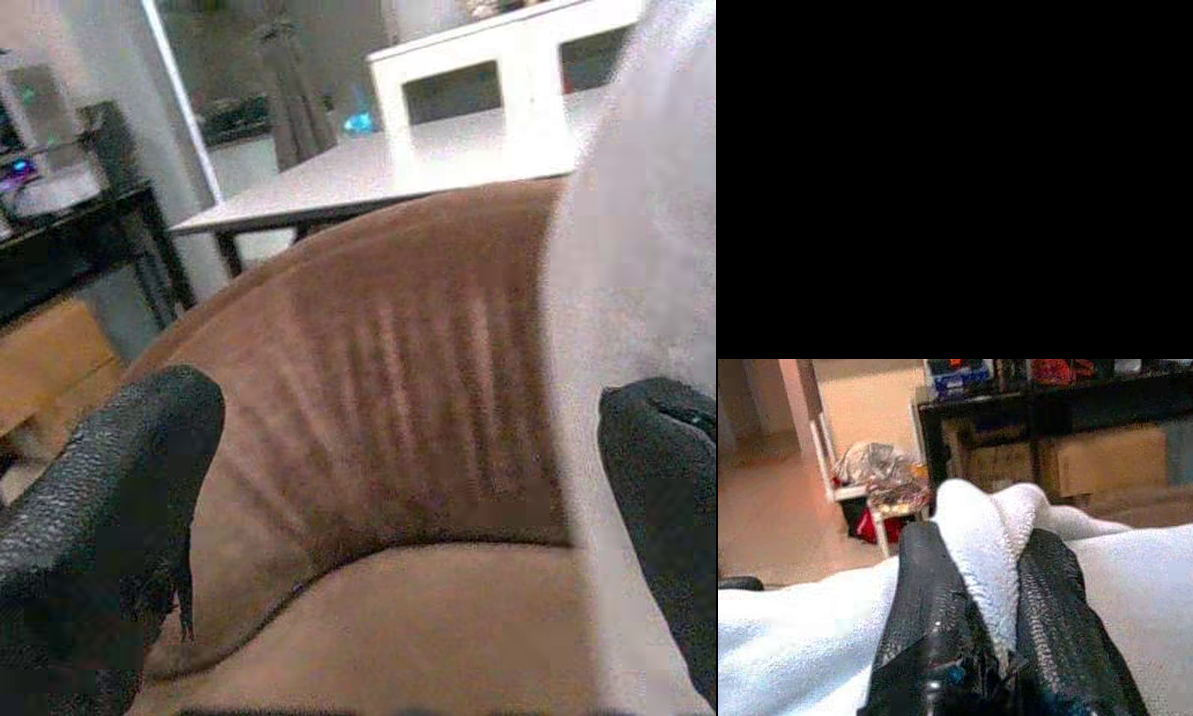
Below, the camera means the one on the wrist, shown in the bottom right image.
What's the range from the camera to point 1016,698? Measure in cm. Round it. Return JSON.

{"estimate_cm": 6}

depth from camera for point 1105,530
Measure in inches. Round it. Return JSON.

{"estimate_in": 5}

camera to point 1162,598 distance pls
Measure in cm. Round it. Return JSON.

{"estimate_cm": 10}

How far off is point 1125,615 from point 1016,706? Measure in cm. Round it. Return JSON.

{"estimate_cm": 4}

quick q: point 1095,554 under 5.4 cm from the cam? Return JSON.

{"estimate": false}

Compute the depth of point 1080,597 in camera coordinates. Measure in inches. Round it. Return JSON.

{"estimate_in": 3}

